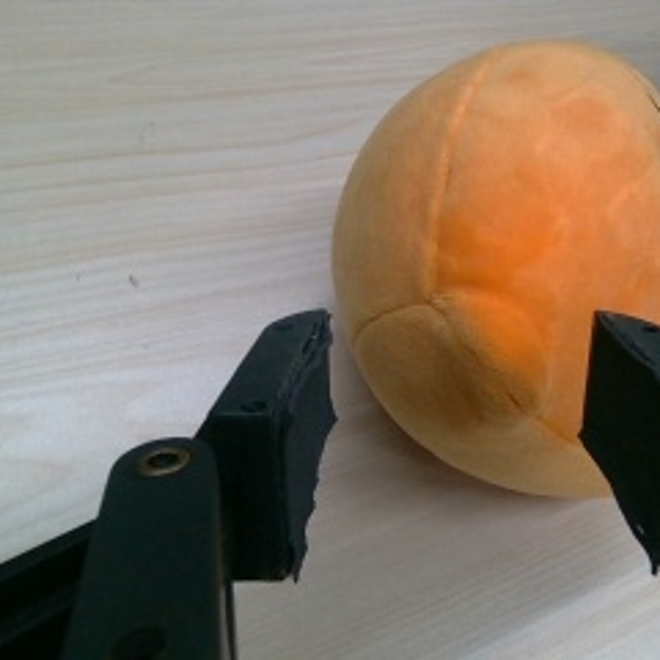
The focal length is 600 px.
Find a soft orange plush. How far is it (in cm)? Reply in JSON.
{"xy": [521, 215], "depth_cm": 13.4}
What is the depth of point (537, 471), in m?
0.159
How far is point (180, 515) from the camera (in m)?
0.060
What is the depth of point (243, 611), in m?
0.173
